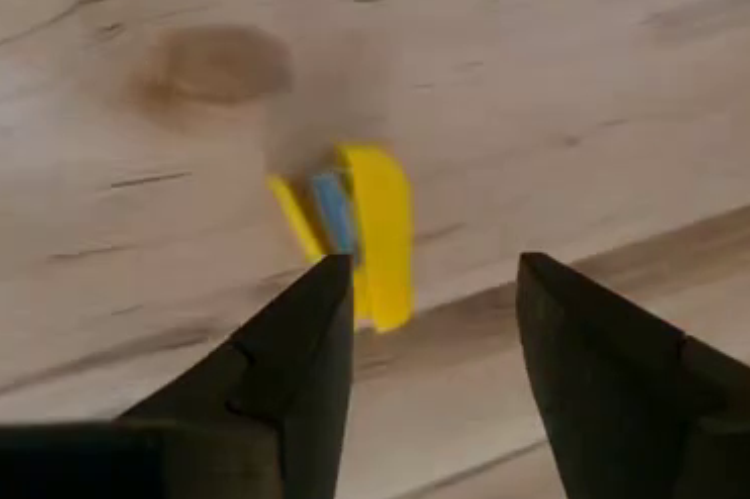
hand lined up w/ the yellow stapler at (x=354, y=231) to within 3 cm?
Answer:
Yes
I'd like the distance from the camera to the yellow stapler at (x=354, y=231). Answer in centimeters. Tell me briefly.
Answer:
Maybe 14 cm.
